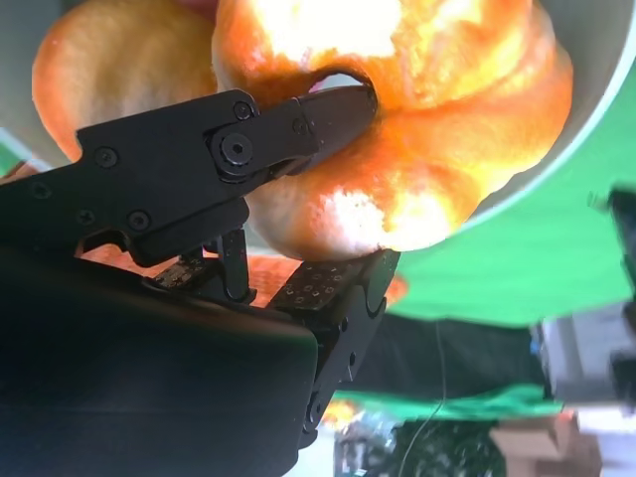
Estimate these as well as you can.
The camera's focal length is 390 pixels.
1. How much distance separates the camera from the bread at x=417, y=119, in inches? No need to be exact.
4 in.
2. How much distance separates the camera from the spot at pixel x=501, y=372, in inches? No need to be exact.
42 in.
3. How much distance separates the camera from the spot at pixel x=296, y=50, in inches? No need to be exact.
4 in.
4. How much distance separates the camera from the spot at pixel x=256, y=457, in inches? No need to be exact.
3 in.
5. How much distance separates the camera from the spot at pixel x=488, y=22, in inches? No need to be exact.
3 in.
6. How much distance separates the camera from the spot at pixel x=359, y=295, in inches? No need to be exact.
4 in.
